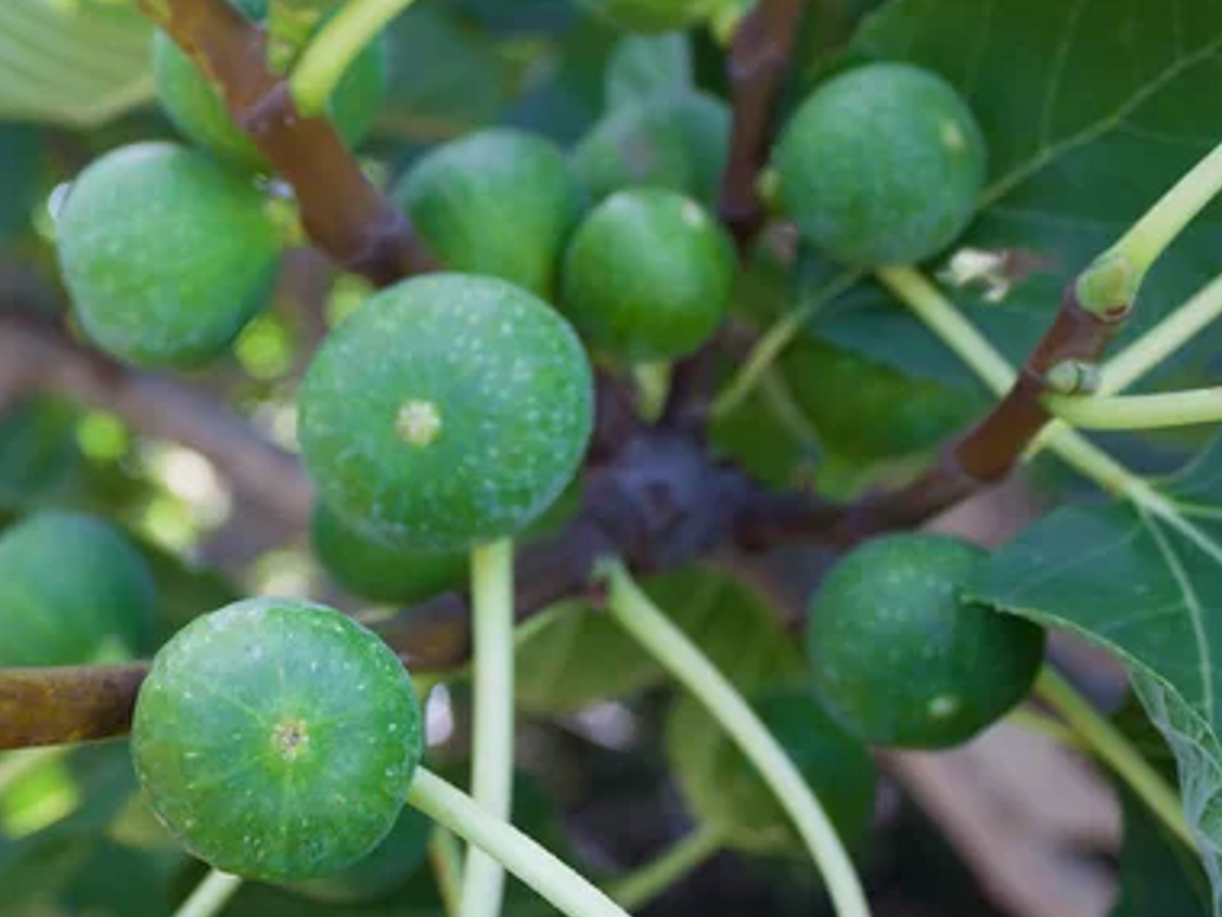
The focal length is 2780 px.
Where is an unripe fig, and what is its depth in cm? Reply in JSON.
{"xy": [445, 413], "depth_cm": 35.7}
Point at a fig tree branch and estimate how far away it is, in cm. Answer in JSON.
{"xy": [239, 56], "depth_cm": 35.9}
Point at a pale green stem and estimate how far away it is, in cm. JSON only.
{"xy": [490, 751], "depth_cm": 34.5}
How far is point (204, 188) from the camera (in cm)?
38.6
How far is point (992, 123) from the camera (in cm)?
42.4
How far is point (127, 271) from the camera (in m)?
0.382
